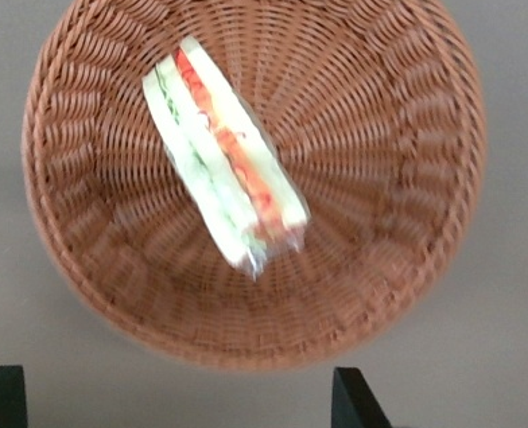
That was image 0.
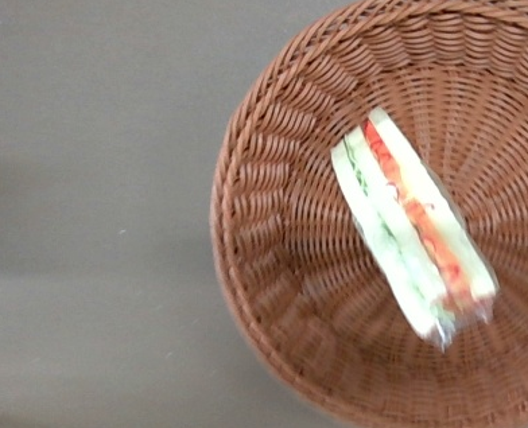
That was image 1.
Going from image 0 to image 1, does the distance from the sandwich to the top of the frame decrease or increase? Increase.
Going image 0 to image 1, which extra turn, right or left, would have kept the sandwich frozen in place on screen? Right.
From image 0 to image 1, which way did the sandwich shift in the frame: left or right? Right.
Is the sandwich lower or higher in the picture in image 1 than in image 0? Lower.
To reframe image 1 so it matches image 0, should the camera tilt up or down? Down.
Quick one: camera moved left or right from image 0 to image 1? Left.
